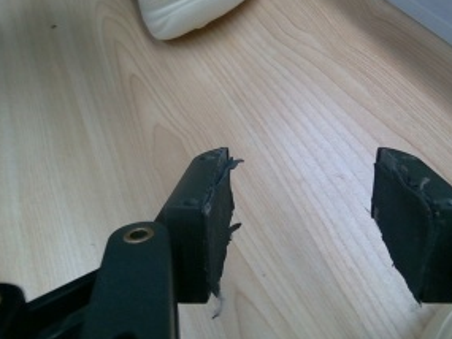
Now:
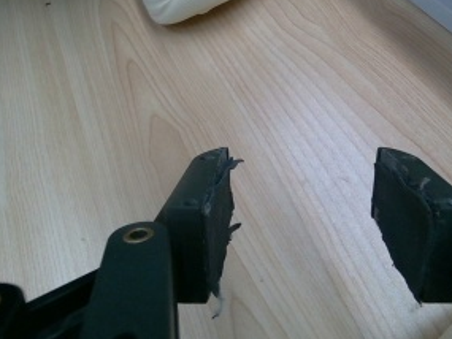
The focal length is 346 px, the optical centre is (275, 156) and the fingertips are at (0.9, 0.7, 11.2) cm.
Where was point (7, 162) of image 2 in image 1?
[19, 175]
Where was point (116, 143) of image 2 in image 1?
[122, 153]
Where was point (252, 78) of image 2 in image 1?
[249, 86]
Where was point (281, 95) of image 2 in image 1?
[276, 101]
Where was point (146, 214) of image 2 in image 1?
[150, 217]
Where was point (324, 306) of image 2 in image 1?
[324, 296]
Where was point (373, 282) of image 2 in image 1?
[370, 272]
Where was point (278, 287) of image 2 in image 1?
[279, 280]
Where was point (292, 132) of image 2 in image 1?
[288, 134]
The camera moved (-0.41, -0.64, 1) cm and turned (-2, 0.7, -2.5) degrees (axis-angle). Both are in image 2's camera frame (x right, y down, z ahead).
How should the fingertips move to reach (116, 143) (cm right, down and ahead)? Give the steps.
Match in image 1: (122, 153)
Lens distortion: small
Without the rotation = (122, 153) rotated by (2, -0.7, 2.5) degrees = (117, 134)
Parallax in y = 134 - 143 = -9 px, too small to triangulate
Depth ~ 22.1 cm
Right of the camera = (x - centre x) * depth / focal length = (116 - 275) * 22.1 / 346 = -10.2 cm
Down from the camera = (y - centre y) * depth / focal length = (143 - 156) * 22.1 / 346 = -0.8 cm
Offset = (right, down, depth) - fingertips = (-10.2, -0.8, 22.1) - (0.9, 0.7, 11.2) = (-11.1, -1.5, 10.9) cm
Between the fingers? no
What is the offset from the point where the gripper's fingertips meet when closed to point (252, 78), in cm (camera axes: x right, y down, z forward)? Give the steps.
Match in image 1: (249, 86)
Lens distortion: small
Without the rotation = (249, 86) rotated by (2, -0.7, 2.5) degrees = (248, 72)
Parallax in y = 72 - 78 = -6 px, too small to triangulate
Depth ~ 23.0 cm
Right of the camera = (x - centre x) * depth / focal length = (252 - 275) * 23.0 / 346 = -1.5 cm
Down from the camera = (y - centre y) * depth / focal length = (78 - 156) * 23.0 / 346 = -5.2 cm
Offset = (right, down, depth) - fingertips = (-1.5, -5.2, 23.0) - (0.9, 0.7, 11.2) = (-2.4, -5.9, 11.8) cm
Between the fingers? no
